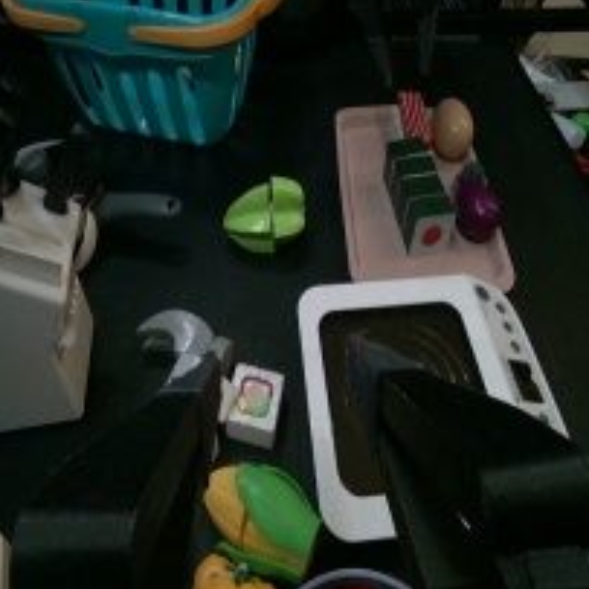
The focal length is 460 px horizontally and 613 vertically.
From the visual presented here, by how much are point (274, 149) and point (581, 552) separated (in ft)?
1.25

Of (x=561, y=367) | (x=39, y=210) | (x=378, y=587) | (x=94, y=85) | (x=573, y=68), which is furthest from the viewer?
(x=573, y=68)

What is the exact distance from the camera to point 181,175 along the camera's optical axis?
15.89 inches

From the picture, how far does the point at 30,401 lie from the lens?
271mm

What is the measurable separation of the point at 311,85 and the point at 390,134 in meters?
0.10

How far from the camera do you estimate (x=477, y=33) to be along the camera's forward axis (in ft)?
1.72

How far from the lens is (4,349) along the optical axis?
0.24 m

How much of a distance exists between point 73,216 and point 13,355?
0.224 ft

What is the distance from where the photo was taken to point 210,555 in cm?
23.1

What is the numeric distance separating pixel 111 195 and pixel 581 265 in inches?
14.78

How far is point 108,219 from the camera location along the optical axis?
350mm

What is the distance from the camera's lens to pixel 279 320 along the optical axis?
33.4cm

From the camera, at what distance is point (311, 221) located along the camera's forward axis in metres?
0.38

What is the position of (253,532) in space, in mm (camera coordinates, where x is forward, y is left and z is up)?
(235, 21, -93)

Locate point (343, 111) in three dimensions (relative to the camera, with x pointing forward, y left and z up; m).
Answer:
(0.442, -0.047, 0.133)

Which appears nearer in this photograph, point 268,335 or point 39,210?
point 39,210

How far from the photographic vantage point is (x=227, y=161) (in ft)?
1.36

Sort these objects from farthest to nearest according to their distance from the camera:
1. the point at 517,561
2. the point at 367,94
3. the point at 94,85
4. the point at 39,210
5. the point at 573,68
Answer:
the point at 573,68 → the point at 367,94 → the point at 94,85 → the point at 39,210 → the point at 517,561

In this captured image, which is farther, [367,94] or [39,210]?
[367,94]

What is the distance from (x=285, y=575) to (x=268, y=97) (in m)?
0.35

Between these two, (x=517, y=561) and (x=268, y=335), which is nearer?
(x=517, y=561)

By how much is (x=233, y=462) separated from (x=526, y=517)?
0.745 feet

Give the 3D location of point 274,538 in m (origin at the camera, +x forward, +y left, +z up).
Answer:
(0.231, 0.010, -0.093)
